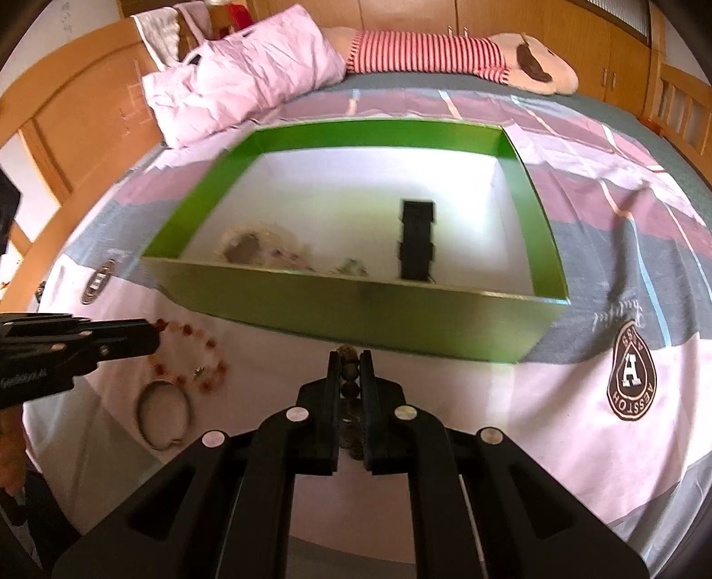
- Where in the image do you see the green cardboard box, and how far from the camera (in cm)?
- 356,306, 14.1 centimetres
- If I'm looking through this camera, how far away is the point at 558,450? Report lengths in cm.
- 11.5 centimetres.
- Find the black watch strap. Give the pixel, then the depth in cm.
- 417,241, 15.5 centimetres
- Report the depth value at the point at 221,87. Report lengths in cm.
- 47.0 centimetres.
